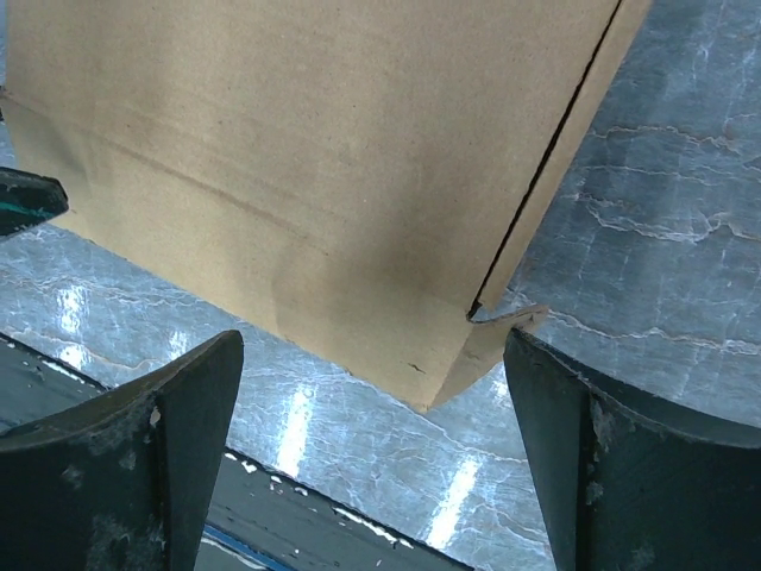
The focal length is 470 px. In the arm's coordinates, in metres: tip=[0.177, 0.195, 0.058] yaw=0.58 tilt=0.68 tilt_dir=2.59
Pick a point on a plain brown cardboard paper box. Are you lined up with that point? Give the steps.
Plain brown cardboard paper box: at (339, 169)
Spot straight below the gripper: (371, 342)
Offset right in the image ≈ -0.006 m
Offset up in the image ≈ 0.054 m
Image right, in the arm's axes = (cos(yaw), sin(yaw)) = (cos(0.58), sin(0.58)) = (0.836, 0.548)
Image up, in the arm's axes = (-sin(yaw), cos(yaw)) = (-0.548, 0.836)
Move = offset right × image right + offset up × image up = -0.006 × (0.836, 0.548) + 0.054 × (-0.548, 0.836) = (-0.035, 0.042) m
Goal = tip + move = (0.177, 0.195) + (-0.035, 0.042) = (0.142, 0.237) m
Distance to move = √((-0.035)² + 0.042²) = 0.055 m
Lined up (within 0.02 m)? 0.055 ≥ 0.02, so no
